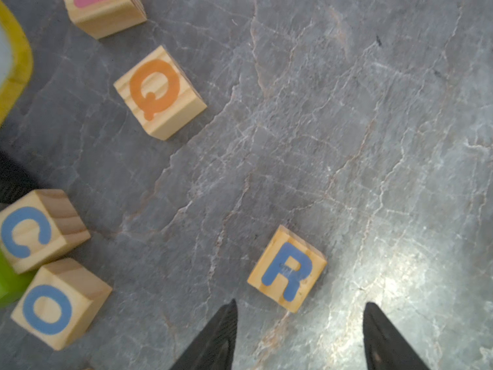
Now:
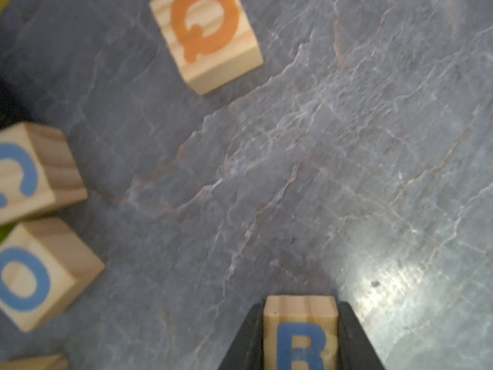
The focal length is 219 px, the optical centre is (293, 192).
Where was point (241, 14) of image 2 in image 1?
[181, 78]
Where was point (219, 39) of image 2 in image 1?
[168, 99]
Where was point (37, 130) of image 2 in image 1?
[44, 193]
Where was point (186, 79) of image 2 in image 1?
[149, 132]
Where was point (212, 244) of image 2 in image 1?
[193, 253]
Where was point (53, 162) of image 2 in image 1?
[60, 215]
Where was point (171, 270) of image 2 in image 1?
[165, 281]
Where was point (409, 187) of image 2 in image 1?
[337, 176]
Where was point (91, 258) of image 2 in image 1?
[100, 284]
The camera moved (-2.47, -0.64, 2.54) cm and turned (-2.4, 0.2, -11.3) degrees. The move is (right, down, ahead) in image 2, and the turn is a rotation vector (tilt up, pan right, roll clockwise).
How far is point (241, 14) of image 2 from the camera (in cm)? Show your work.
Same point in image 1: (181, 78)
Lens distortion: small, but non-square pixels can throw off triangulation
Estimated depth ≈ 7.8 cm
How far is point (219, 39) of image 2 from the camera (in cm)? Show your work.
Same point in image 1: (168, 99)
Lens distortion: small, but non-square pixels can throw off triangulation
Estimated depth ≈ 7.9 cm
